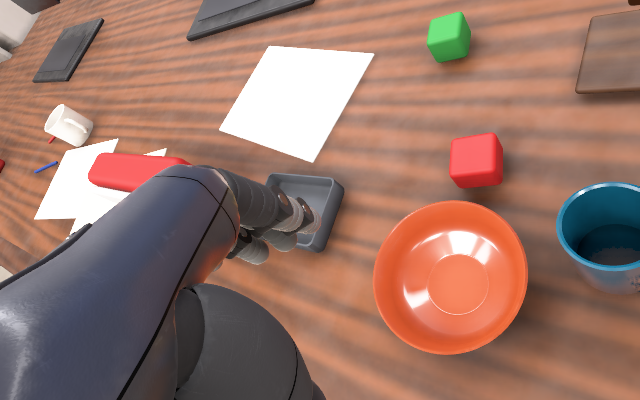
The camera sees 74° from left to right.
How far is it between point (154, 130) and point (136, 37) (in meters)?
0.521

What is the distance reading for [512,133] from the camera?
1.601 ft

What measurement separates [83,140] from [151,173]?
2.541 feet

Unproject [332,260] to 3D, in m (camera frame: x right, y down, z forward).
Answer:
(0.016, 0.079, 0.559)

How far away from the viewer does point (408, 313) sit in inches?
17.75

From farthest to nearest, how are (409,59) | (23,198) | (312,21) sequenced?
1. (23,198)
2. (312,21)
3. (409,59)

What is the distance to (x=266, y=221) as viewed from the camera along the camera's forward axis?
17.3 cm

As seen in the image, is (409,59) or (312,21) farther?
(312,21)

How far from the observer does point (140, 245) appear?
9.4cm

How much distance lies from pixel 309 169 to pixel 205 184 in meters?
0.530

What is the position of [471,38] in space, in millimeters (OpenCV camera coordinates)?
(205, -218, 579)

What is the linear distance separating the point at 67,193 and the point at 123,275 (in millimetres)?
1233

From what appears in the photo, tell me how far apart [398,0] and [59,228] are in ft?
3.170

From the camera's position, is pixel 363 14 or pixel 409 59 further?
pixel 363 14

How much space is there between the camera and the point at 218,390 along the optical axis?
3.68 inches

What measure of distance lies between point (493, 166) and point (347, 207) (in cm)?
20.2

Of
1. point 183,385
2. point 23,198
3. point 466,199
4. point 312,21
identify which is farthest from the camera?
point 23,198

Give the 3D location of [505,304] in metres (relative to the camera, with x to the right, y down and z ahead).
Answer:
(0.174, 0.098, 0.403)

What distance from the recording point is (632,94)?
16.98 inches

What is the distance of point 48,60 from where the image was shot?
1.780 meters

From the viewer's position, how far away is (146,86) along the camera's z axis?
1.144 meters

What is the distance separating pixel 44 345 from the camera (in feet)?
0.221

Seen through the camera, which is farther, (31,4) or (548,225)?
(31,4)
